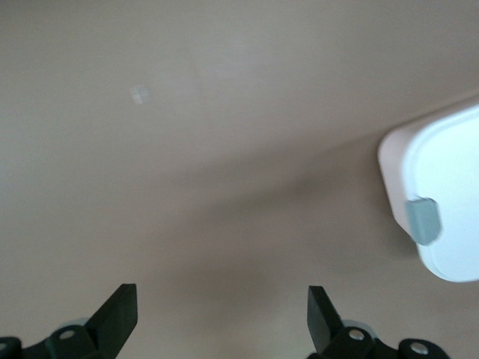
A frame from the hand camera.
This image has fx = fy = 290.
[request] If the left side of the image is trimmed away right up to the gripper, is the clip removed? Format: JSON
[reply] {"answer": "no"}
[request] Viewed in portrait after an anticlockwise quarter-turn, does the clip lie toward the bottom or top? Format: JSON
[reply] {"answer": "top"}
